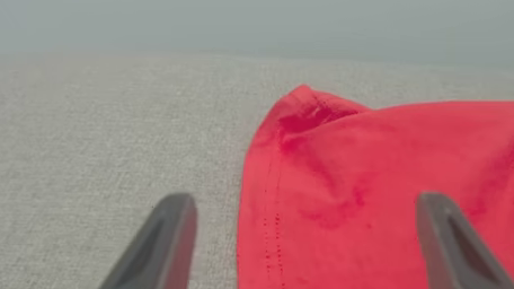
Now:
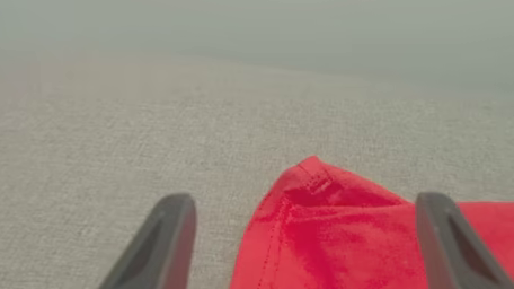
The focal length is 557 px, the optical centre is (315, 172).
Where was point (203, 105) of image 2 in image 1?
[190, 115]
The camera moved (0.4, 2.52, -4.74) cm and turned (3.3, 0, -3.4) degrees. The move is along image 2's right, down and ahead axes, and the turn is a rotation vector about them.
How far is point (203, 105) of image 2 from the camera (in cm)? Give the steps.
Same point in image 1: (190, 115)
Lens distortion: small
With the camera's turn undone = (190, 115) rotated by (-3.3, 0, 3.4) degrees = (193, 140)
Shift in y = 140 − 105 = 35 px
Pixels from centre = 140 − 172 = -32 px
Depth = (focal length × move down − pixels from centre × move ahead) / shift = (557 × 2.52 − (-32) × (-4.74)) / 35 = (1403.64 − 151.68) / 35 = 1251.96 / 35 = 35.8 cm
